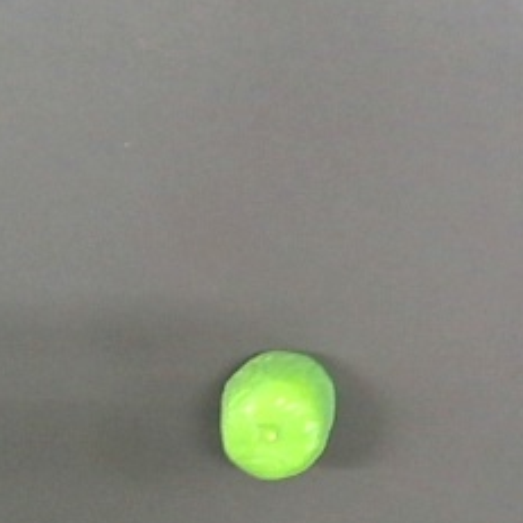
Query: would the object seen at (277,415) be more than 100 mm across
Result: No.
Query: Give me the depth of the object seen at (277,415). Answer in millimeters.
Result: 527
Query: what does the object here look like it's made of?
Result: it looks a bit shiny, maybe plastic, but it's hard to be sure from the photo.
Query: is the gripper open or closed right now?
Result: can't tell, the gripper isn't visible in the photo.
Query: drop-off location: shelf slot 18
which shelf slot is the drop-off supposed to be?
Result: slot 18
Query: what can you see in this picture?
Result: just a bright green, roundish thing that looks like a fruit or vegetable, on a plain grey surface.
